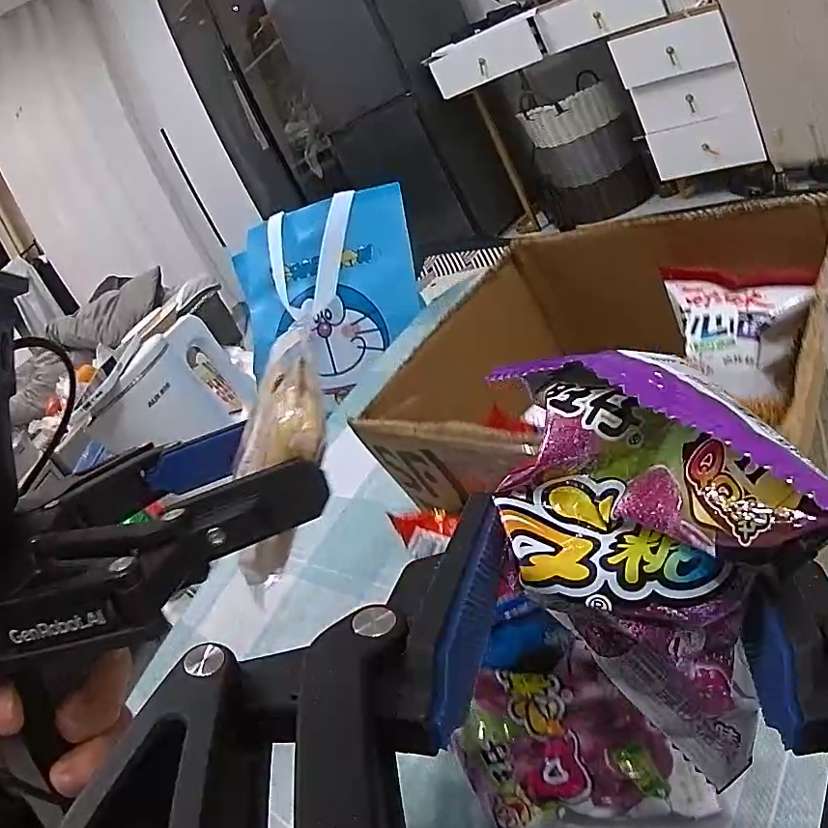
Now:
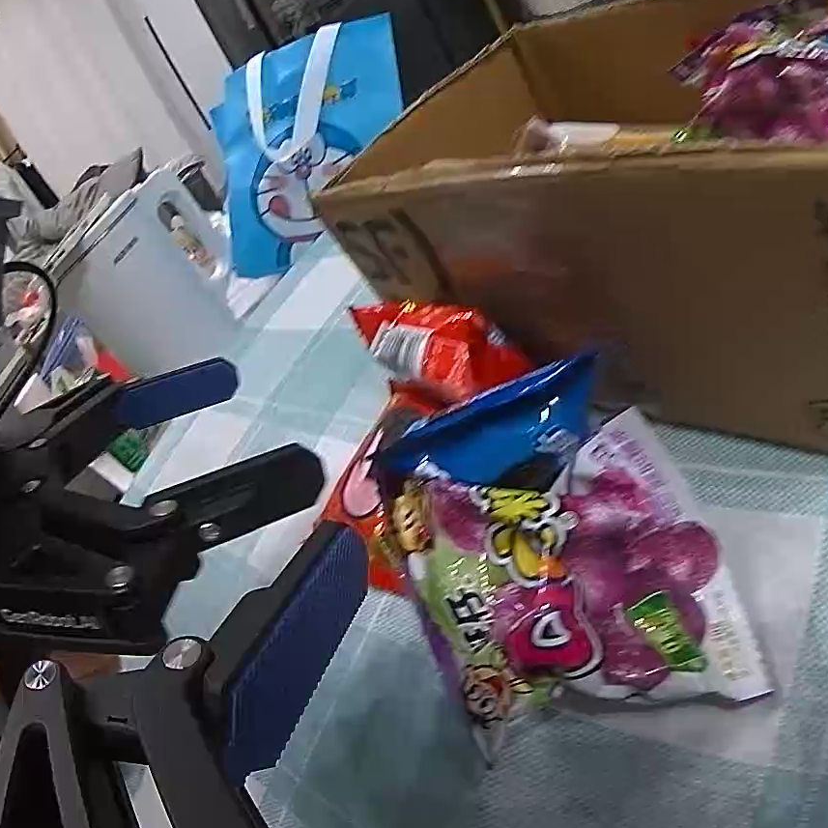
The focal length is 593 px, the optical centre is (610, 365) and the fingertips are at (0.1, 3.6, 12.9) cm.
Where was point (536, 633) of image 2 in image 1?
[545, 773]
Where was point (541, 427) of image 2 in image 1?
[546, 626]
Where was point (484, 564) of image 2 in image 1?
[506, 724]
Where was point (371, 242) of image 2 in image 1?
[404, 464]
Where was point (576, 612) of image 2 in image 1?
[574, 757]
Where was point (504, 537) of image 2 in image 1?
[521, 706]
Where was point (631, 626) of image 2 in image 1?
[614, 766]
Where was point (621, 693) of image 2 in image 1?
[608, 813]
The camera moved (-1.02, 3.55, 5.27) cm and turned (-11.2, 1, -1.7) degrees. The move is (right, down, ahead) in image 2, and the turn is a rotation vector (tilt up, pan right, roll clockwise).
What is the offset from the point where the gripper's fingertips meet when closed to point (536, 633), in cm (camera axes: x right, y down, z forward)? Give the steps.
Same point in image 1: (545, 773)
Lens distortion: too large to triangulate
Depth by eye ≈ 12.2 cm
Right of the camera ≈ -1.7 cm
Down from the camera ≈ 6.0 cm
From the fingertips = (right, down, depth) - fingertips = (-1.7, 6.0, 12.2) - (0.1, 3.6, 12.9) = (-1.8, 2.4, -0.7) cm
Is that point where the fingertips would close? no
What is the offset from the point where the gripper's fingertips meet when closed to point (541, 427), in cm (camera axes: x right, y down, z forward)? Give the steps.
Same point in image 1: (546, 626)
Lens distortion: too large to triangulate
Depth by eye ≈ 15.2 cm
Right of the camera = (x - centre x) × depth / focal length = (541 - 610) × 15.2 / 593 = -1.8 cm
Down from the camera = (y - centre y) × depth / focal length = (427 - 365) × 15.2 / 593 = 1.6 cm
From the fingertips = (right, down, depth) - fingertips = (-1.8, 1.6, 15.2) - (0.1, 3.6, 12.9) = (-1.9, -2.0, 2.3) cm
Is that point where the fingertips would close? no
